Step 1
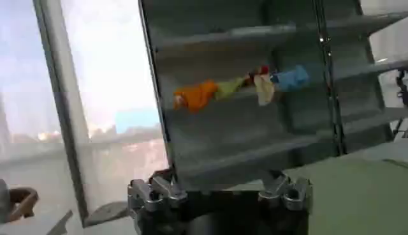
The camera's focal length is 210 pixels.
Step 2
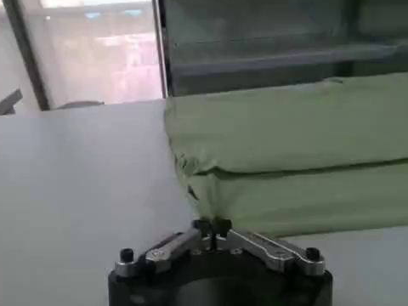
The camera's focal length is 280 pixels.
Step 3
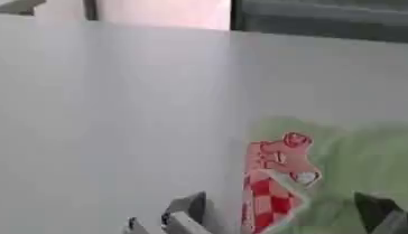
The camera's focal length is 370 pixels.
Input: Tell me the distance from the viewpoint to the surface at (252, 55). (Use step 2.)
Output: About 1.03 m.
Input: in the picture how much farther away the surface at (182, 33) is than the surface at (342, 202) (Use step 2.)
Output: About 1.06 m.
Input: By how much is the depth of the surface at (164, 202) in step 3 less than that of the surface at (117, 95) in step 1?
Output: 1.34 m.
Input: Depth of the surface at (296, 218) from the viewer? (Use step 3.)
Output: About 0.20 m.
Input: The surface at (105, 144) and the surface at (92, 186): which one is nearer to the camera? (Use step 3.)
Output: The surface at (92, 186).
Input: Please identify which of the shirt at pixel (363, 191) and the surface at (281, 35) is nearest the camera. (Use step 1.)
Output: The shirt at pixel (363, 191).
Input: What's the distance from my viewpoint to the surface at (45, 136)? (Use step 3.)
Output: About 0.30 m.
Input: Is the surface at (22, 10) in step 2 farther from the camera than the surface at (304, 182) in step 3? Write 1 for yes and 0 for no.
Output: 1
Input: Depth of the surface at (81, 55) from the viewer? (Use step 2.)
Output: About 1.47 m.
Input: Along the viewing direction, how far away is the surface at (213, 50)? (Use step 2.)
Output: About 1.06 m.
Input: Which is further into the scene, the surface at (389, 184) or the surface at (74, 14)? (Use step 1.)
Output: The surface at (74, 14).
